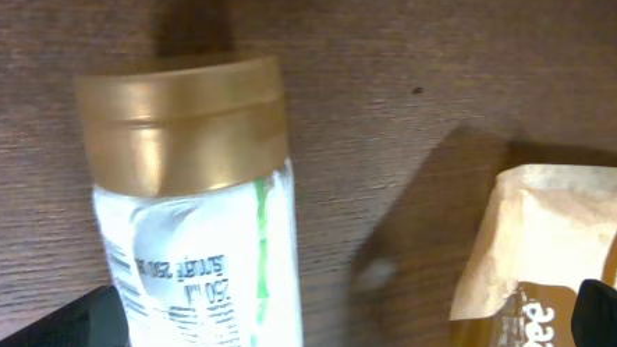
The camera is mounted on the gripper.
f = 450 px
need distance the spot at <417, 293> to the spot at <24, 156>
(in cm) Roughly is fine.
14 cm
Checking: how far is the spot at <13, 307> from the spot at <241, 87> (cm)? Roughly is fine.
12 cm
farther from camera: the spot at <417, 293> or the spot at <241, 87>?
the spot at <417, 293>
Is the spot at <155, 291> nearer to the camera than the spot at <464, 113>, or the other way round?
the spot at <155, 291>
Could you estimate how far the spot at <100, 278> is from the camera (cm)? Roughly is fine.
16 cm
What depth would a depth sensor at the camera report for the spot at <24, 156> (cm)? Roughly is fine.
14 cm
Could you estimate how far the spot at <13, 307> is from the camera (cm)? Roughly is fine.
15 cm
